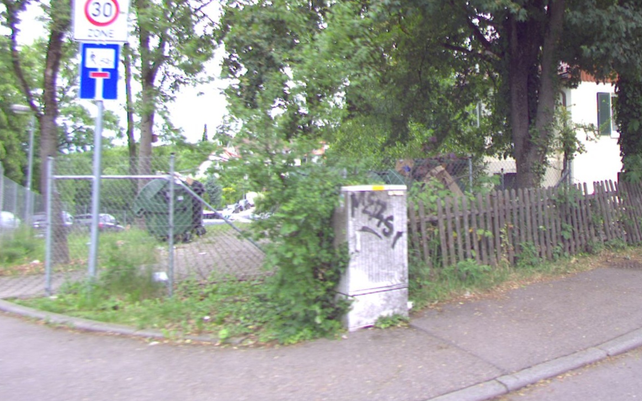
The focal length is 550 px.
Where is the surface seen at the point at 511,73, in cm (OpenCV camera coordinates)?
(278, -177, 761)

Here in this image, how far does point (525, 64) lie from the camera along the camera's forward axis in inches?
291

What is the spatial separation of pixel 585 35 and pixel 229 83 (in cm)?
525

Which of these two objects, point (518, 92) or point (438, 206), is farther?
point (518, 92)

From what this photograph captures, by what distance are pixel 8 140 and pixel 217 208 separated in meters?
46.2

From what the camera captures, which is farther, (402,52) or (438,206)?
(402,52)

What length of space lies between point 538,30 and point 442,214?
3433mm

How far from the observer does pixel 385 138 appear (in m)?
10.1

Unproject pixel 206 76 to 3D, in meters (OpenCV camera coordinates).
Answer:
(-0.91, -0.96, 4.52)

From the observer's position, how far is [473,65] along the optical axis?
10.7m

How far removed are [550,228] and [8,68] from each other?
28.4ft

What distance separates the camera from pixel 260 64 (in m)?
7.72

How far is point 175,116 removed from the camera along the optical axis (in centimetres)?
475

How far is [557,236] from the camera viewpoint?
695 cm

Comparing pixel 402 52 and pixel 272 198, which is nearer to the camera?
pixel 272 198

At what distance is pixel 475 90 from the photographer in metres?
9.47

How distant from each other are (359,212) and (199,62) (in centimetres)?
174

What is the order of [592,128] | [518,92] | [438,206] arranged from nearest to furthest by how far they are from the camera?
[438,206], [518,92], [592,128]

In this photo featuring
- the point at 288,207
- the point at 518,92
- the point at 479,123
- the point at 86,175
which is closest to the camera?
the point at 288,207

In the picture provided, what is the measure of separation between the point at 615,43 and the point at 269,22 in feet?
15.5

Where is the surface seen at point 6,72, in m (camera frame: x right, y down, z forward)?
(-5.04, -2.03, 9.55)

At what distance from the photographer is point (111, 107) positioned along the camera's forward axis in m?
24.0

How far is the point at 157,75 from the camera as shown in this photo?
838 inches
